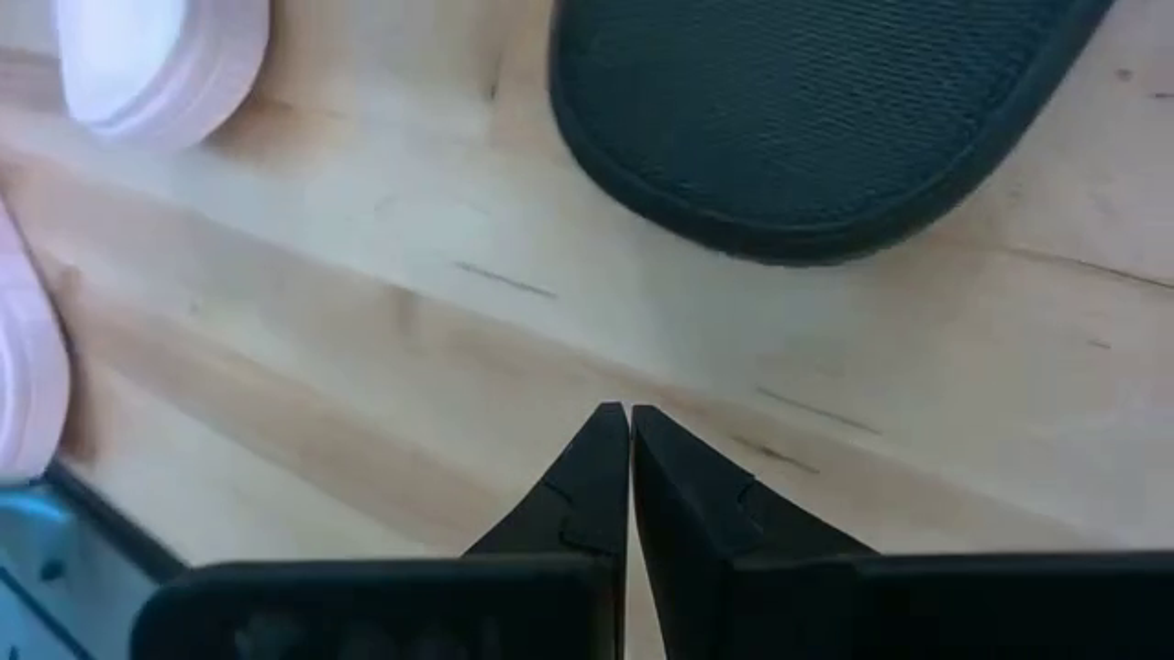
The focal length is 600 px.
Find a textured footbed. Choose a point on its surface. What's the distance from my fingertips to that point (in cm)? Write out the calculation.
Where the fingertips would meet: at (641, 430), depth ≈ 10.9 cm
Textured footbed: at (789, 125), depth ≈ 11.2 cm
Ahead = object depth - fingertip depth = 11.2 - 10.9 = 0.3 cm
Right of the fingertips ≈ 2.8 cm
Down from the fingertips ≈ -5.7 cm
Straight-line distance = √(ahead² + right² + down²) = √(0.3² + 2.8² + (-5.7)²) = 6.4 cm
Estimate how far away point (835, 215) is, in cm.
11.0
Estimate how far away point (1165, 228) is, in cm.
9.8
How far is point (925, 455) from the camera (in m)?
0.12
